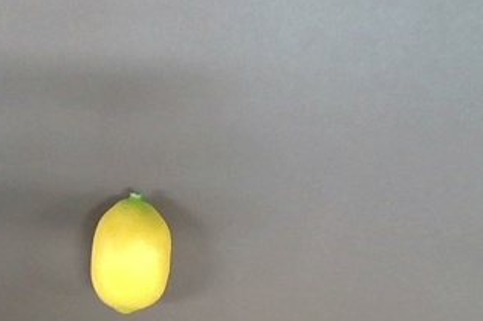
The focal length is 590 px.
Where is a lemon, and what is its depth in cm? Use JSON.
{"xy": [132, 242], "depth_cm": 42.3}
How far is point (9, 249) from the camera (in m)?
0.50
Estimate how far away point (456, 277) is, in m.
0.48
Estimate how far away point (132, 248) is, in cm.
42.3
